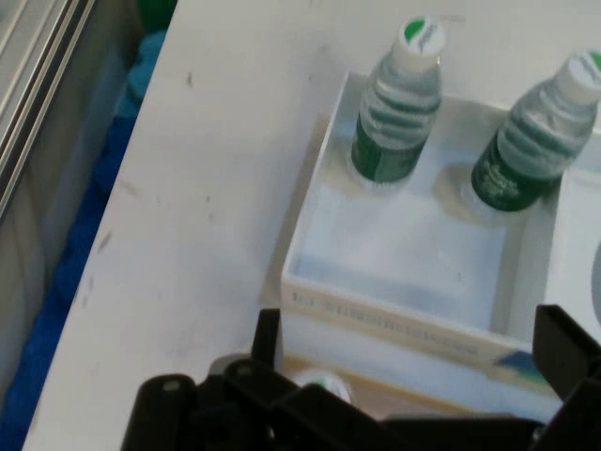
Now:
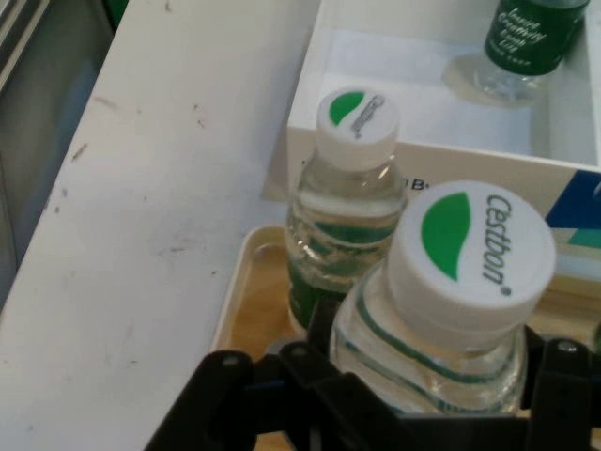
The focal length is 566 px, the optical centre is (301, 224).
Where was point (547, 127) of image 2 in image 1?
[519, 251]
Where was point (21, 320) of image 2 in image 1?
[56, 406]
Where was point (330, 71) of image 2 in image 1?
[331, 172]
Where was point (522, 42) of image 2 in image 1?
[500, 191]
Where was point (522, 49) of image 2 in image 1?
[500, 195]
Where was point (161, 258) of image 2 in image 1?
[170, 358]
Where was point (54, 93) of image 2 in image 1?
[80, 95]
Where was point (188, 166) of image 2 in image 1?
[197, 265]
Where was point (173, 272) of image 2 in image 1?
[179, 371]
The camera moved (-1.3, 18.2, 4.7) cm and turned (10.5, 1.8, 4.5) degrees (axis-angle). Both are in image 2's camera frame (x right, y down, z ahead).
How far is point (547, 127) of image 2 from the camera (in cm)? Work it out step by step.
Same point in image 1: (519, 251)
Lens distortion: small
Corrected for the turn = (519, 251) rotated by (-10.5, -1.8, -4.5) degrees = (509, 339)
Disparity in y = 339 - 127 = 212 px
Pixels from centre = 339 - 224 = 115 px
Depth = (focal length × move down - pixels from centre × move ahead) / disparity = (566 × 18.2 - 115 × 4.7) / 212 = (10301.2 - 540.5) / 212 = 9760.7 / 212 = 46.0 cm
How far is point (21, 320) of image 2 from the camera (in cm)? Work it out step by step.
Same point in image 1: (56, 406)
Lens distortion: small
Corrected for the turn = (56, 406) rotated by (-10.5, -1.8, -4.5) degrees = (33, 555)
Disparity in y = 555 - 320 = 235 px
Pixels from centre = 555 - 224 = 331 px
Depth = (focal length × move down - pixels from centre × move ahead) / disparity = (566 × 18.2 - 331 × 4.7) / 235 = (10301.2 - 1555.7) / 235 = 8745.5 / 235 = 37.2 cm
